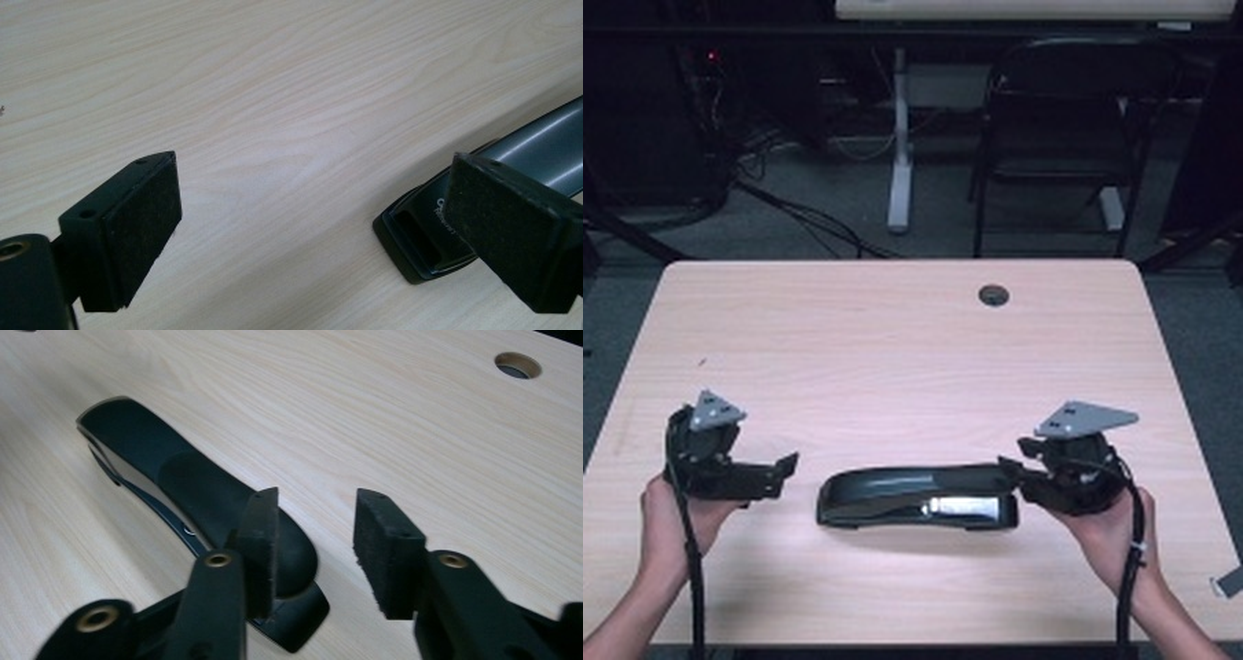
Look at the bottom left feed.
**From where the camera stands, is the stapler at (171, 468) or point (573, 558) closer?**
The stapler at (171, 468).

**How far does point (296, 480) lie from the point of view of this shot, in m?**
0.254 meters.

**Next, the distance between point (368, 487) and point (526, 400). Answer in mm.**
210 millimeters.

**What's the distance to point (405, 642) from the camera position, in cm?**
18.8 centimeters.

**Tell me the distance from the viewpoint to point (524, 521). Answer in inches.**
9.2 inches.

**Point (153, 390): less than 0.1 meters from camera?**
No.

